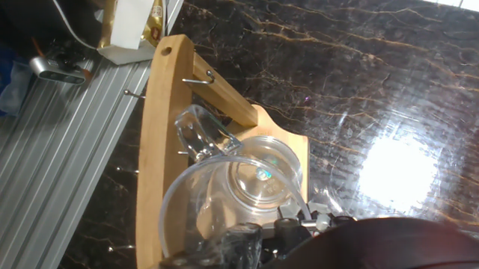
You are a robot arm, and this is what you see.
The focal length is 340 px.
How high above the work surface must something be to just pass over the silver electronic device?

~100mm.

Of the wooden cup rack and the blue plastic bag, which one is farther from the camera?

The blue plastic bag.

